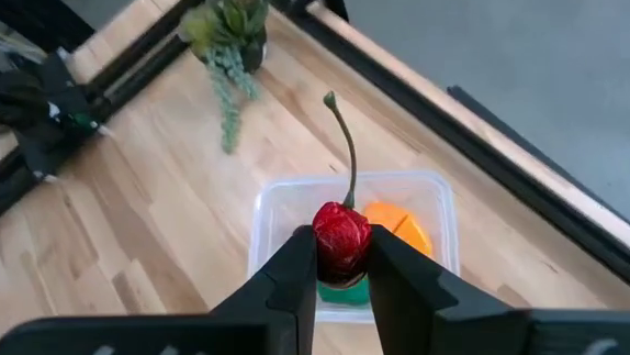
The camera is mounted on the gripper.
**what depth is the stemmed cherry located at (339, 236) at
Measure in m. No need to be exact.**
0.10m

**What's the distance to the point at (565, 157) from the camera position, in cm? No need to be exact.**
118cm

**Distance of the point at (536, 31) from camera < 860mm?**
no

